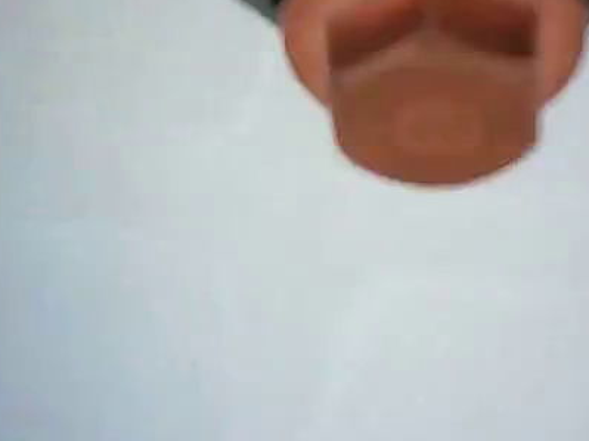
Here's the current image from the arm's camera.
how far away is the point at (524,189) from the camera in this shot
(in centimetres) 25.7
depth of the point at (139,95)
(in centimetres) 24.9
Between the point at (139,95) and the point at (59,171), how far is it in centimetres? 4.4
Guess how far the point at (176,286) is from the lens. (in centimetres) 26.7
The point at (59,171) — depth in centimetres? 25.6
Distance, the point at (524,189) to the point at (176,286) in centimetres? 14.0
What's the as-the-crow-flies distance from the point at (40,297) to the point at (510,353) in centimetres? 18.9
